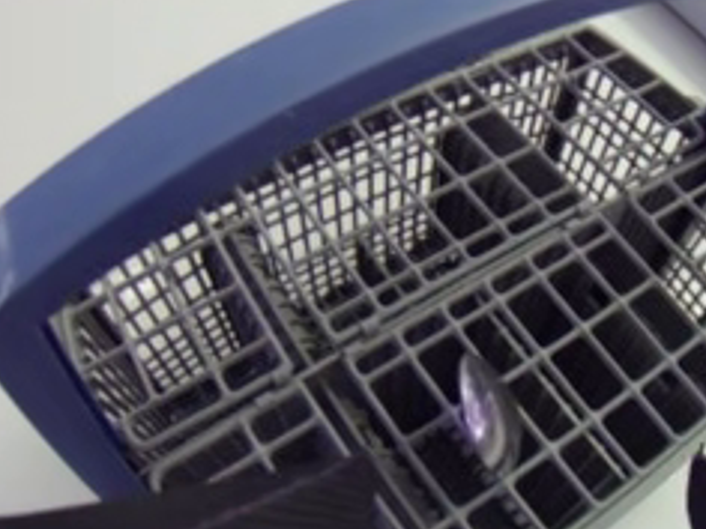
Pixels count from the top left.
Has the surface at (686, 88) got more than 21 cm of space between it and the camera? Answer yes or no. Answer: yes
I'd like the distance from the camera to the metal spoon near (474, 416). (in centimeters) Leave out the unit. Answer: 16.4
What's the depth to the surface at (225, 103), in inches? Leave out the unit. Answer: 4.1
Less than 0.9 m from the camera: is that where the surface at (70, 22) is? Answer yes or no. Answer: yes
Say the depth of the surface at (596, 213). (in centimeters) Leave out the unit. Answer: 19.7
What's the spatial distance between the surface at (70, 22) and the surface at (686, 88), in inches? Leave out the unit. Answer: 17.2
